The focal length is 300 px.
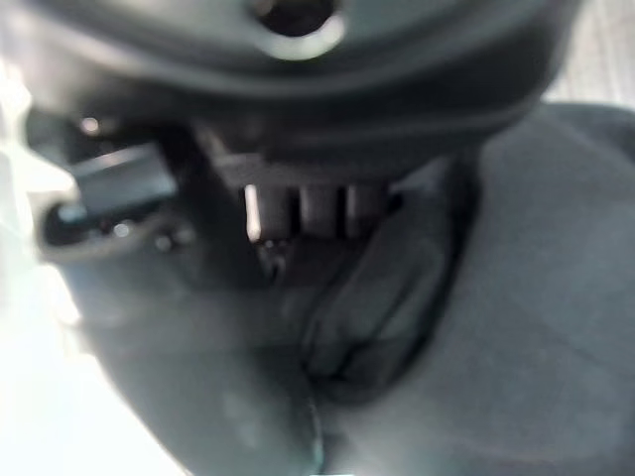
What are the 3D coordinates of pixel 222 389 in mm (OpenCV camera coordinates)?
(-20, 31, 65)

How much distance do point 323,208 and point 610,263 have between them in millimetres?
76

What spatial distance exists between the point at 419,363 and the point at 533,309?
0.030 metres

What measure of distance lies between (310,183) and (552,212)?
6.6 centimetres

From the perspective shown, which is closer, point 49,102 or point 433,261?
point 49,102

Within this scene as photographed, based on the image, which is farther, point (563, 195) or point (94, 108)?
point (563, 195)

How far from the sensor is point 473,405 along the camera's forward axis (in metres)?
0.071

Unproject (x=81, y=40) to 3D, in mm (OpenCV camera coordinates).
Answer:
(-33, -30, 42)

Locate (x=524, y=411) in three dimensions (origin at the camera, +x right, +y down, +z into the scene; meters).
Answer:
(0.047, 0.037, 0.067)

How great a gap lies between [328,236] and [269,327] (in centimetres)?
4.1

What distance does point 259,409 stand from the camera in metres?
0.069

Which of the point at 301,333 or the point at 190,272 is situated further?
the point at 301,333

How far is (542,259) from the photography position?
0.248 feet

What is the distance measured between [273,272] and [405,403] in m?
0.055

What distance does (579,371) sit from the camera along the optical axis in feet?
0.214

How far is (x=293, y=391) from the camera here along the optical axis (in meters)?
0.076

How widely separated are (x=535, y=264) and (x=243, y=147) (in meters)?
0.076

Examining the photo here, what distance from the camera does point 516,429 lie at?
0.221ft

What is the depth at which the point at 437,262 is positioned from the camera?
8.2 centimetres

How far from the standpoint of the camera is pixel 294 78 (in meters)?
0.049

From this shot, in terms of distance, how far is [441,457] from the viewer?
0.237ft
